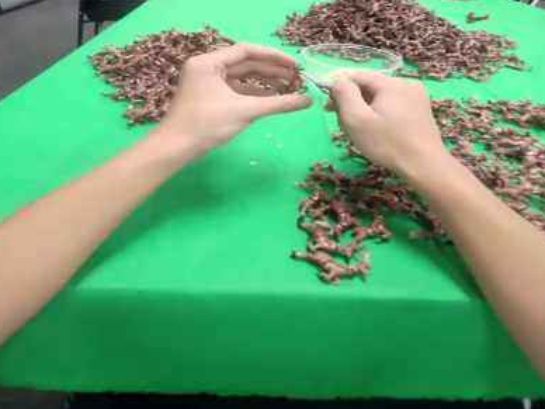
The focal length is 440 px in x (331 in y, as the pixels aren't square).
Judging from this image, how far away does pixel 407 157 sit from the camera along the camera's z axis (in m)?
0.325

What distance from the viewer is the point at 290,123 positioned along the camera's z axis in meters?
0.513

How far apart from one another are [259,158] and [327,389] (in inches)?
9.73

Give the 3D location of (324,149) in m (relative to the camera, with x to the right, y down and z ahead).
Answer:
(0.055, -0.076, 0.467)

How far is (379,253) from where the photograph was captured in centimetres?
35.5

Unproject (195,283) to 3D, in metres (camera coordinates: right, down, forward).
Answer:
(-0.051, 0.065, 0.329)

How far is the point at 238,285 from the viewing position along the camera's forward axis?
33.1 cm

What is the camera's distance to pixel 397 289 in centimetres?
33.3

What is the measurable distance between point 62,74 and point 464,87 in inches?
23.12

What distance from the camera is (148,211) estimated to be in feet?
1.204

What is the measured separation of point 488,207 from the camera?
308mm

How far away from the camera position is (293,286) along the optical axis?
331mm

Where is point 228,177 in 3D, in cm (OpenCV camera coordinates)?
(-4.0, -3.3, 41.5)

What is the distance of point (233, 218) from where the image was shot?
368 mm
